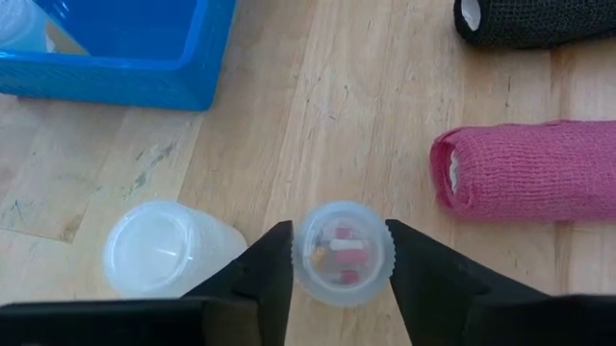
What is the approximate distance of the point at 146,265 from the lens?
9.3cm

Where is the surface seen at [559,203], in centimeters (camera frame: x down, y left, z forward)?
(1.1, -10.0, 12.3)

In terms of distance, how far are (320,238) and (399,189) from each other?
7.6cm

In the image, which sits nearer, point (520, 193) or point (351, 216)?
point (351, 216)

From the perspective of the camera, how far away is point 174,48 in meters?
0.19

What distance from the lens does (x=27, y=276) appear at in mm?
154

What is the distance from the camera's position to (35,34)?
0.15m

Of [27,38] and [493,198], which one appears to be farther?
[27,38]

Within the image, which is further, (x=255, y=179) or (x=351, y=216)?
(x=255, y=179)

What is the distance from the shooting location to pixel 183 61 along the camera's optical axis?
118 mm

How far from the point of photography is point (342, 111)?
17.5cm

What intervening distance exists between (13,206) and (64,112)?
58 millimetres

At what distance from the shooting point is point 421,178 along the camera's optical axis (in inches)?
6.39

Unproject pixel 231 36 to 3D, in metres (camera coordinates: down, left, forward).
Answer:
(-0.087, 0.049, 0.193)

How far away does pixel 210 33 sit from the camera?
0.458 ft

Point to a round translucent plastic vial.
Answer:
[343, 252]

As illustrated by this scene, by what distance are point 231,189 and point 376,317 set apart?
0.312ft
